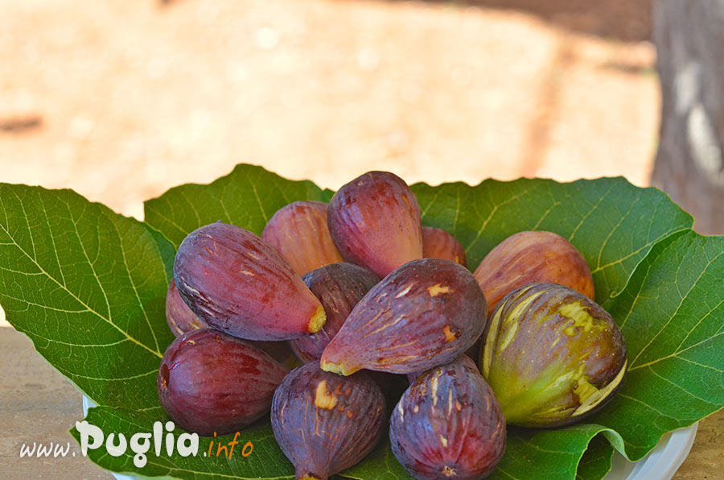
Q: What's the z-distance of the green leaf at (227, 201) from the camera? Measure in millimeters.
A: 557
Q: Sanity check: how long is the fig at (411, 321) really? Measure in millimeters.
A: 64
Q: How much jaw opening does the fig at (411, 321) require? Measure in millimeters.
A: 37
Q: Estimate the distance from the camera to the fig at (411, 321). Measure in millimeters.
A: 425
